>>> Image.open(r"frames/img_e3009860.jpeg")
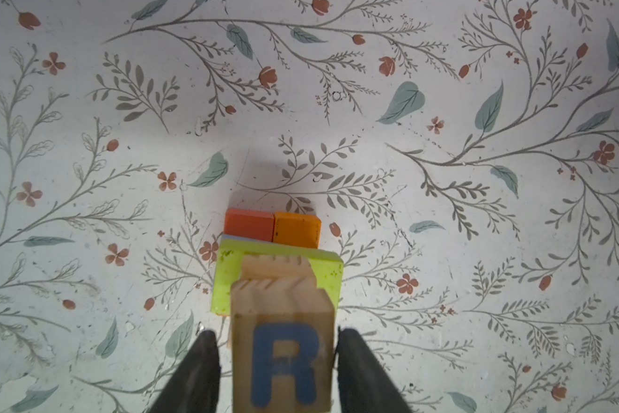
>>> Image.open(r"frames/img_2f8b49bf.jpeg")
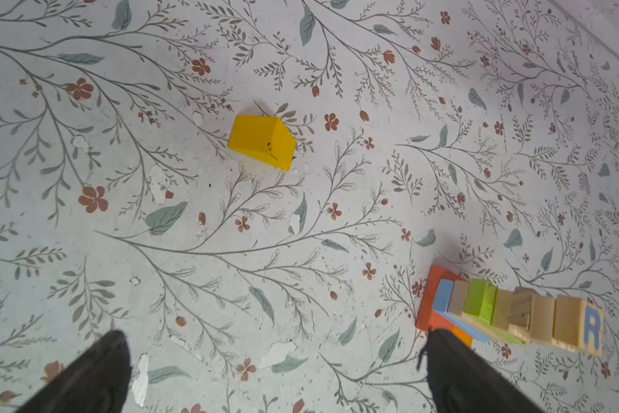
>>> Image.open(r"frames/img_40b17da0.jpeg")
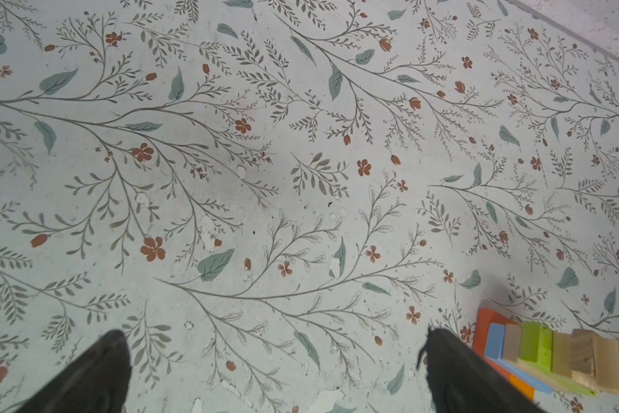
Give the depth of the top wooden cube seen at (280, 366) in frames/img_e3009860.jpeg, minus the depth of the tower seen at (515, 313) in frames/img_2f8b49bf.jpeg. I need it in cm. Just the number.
-15.4
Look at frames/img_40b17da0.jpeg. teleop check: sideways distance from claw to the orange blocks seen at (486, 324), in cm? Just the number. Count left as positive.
-19.5
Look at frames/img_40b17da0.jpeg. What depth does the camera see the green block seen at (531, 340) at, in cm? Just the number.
25.5
